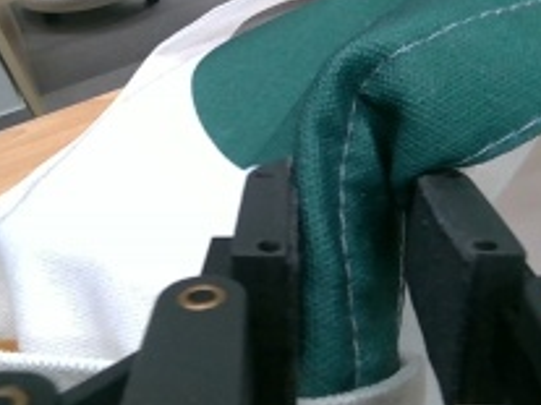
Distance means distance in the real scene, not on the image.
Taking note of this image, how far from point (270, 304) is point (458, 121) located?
4.4 centimetres

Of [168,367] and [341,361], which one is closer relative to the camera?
[168,367]

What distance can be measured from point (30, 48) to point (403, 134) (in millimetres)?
1872

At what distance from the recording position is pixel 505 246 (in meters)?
0.075

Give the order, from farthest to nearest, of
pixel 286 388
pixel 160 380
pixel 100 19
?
1. pixel 100 19
2. pixel 286 388
3. pixel 160 380

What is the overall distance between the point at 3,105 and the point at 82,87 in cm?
22.1

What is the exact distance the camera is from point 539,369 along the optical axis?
0.209 feet

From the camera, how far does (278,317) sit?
0.078 meters

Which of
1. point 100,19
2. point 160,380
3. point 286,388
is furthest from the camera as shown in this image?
point 100,19

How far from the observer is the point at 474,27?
99mm

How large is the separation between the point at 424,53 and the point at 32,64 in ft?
5.842

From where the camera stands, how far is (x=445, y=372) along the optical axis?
3.27 inches

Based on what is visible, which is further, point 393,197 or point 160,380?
point 393,197

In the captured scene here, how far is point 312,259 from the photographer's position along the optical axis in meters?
0.094

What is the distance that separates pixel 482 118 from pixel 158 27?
176.5cm

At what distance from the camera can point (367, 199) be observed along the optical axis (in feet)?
0.316

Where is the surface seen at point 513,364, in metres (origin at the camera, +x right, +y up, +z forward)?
(0.032, -0.021, 0.074)

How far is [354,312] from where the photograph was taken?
0.308 ft

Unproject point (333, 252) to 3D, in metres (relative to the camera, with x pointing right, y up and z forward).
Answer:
(0.011, -0.008, 0.094)

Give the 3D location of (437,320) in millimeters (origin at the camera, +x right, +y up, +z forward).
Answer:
(25, -17, 84)

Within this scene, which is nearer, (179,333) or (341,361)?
(179,333)

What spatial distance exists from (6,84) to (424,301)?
1473 mm

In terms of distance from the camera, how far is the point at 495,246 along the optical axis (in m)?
0.076
